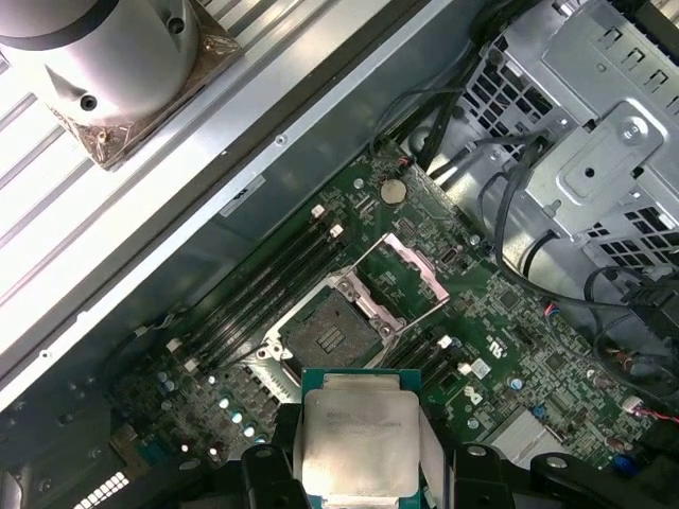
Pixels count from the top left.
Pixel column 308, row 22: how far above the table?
Pixel column 308, row 22 is 0.0cm above the table.
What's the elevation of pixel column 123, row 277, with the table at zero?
Relative to the table, the height of pixel column 123, row 277 is 16.9cm.
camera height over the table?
The camera is 34.6cm above the table.
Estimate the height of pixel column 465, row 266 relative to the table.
Relative to the table, the height of pixel column 465, row 266 is 1.9cm.
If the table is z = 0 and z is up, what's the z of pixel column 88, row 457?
Measured up from the table, pixel column 88, row 457 is at 9.0cm.
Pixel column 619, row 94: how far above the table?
Relative to the table, the height of pixel column 619, row 94 is 9.7cm.
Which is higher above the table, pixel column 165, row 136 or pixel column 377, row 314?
Of pixel column 165, row 136 and pixel column 377, row 314, pixel column 377, row 314 is higher.
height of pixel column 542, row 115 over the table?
Relative to the table, the height of pixel column 542, row 115 is 7.6cm.
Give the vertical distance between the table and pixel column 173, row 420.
Pixel column 173, row 420 is 2.0cm above the table.
